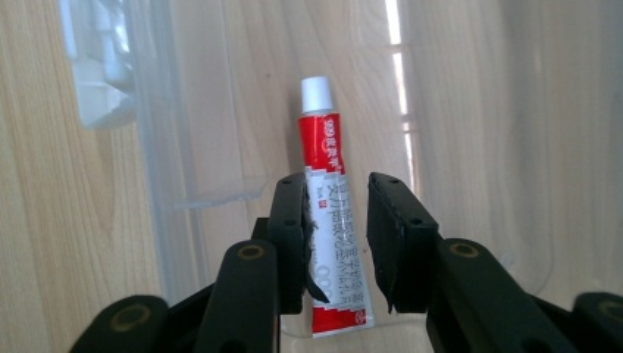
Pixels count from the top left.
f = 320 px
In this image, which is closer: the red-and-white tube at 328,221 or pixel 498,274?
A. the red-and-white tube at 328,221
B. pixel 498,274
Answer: B
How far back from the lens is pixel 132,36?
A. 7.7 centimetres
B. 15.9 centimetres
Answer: B
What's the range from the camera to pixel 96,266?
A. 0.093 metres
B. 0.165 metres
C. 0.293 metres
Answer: B
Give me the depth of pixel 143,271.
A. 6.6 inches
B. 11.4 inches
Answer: A
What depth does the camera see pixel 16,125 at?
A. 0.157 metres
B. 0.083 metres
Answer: A
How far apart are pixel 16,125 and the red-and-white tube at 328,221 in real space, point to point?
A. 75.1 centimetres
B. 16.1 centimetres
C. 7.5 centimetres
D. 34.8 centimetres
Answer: B
